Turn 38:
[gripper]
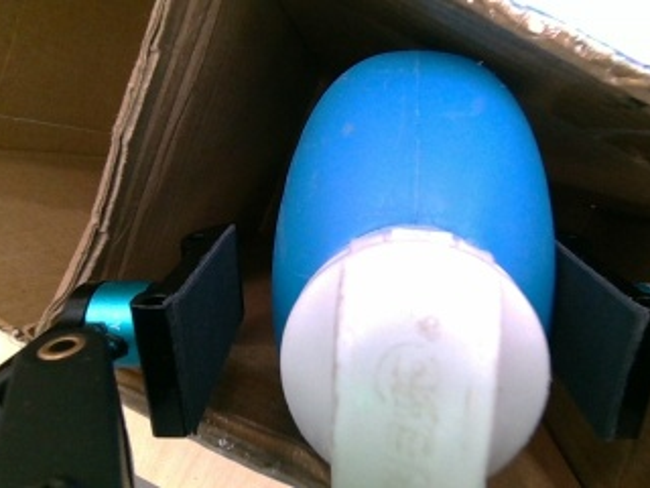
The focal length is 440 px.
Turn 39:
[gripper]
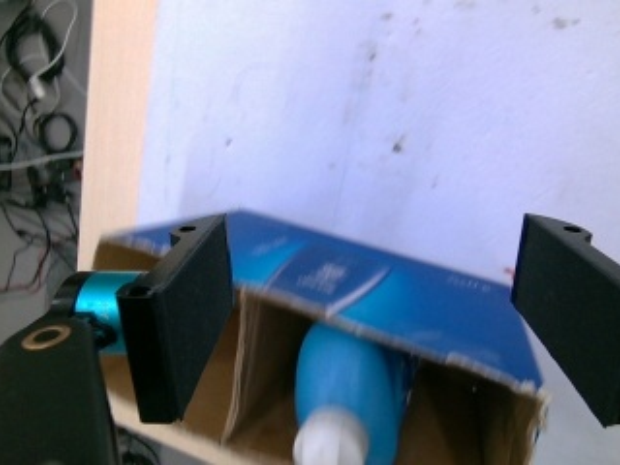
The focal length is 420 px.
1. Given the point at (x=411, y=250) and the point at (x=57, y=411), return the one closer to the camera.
the point at (x=57, y=411)
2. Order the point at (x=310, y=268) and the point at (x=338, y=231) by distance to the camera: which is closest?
the point at (x=310, y=268)
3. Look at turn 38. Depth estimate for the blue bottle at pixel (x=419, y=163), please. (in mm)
74 millimetres
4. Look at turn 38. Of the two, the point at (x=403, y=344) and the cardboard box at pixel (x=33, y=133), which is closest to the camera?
the point at (x=403, y=344)
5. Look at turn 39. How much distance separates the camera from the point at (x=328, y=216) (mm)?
367 millimetres
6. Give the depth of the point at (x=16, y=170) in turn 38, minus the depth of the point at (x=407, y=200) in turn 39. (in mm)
-171 millimetres
